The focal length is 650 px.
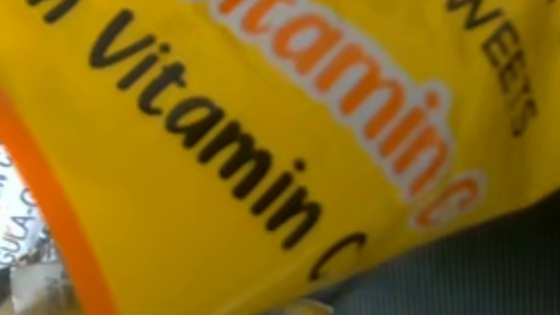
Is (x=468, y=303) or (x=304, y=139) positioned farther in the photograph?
(x=468, y=303)

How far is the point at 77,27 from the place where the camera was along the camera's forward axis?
68 mm

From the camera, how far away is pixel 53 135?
66mm

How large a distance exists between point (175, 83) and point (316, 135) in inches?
0.63

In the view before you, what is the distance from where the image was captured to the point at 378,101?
0.07m

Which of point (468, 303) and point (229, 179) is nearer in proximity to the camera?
point (229, 179)

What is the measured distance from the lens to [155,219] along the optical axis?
0.07m

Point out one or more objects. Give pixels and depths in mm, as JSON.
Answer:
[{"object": "bag", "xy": [177, 43], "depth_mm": 69}]

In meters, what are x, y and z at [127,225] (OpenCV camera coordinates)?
(-0.016, 0.007, 0.068)

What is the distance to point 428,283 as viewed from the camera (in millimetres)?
118

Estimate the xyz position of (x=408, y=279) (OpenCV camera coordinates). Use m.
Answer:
(0.021, 0.021, 0.118)

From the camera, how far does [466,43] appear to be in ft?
0.25

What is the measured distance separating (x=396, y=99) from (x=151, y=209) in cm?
2.9

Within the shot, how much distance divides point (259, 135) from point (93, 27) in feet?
0.07

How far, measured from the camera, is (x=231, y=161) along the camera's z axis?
0.230ft

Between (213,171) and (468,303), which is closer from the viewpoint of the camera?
(213,171)

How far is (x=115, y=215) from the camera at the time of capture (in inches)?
2.67
